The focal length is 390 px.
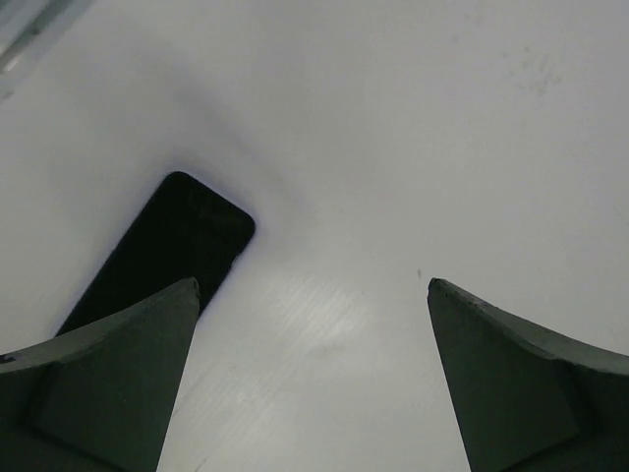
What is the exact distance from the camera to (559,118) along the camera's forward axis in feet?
1.086

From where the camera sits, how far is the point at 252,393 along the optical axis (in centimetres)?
28.6

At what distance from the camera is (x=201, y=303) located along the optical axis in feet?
0.879

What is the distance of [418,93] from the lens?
0.295 meters

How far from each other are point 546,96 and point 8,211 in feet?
1.348

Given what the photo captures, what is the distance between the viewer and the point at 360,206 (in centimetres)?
29.2

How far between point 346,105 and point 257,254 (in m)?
0.126

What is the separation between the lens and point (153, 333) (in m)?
0.109

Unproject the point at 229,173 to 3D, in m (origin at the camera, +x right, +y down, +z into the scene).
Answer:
(-0.061, -0.047, 0.266)

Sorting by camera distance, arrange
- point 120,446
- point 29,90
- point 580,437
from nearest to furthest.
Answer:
point 580,437 < point 120,446 < point 29,90

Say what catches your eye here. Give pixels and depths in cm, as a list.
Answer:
- phone (177, 246): 25.8 cm

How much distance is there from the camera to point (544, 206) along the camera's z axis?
13.23 inches

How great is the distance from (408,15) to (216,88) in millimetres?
154

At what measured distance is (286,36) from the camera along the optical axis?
266mm

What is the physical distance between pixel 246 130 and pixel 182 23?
0.078 m

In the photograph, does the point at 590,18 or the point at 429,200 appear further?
the point at 590,18

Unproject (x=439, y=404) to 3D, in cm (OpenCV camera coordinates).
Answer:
(10.5, 13.9, 32.9)

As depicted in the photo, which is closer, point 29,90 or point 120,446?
point 120,446
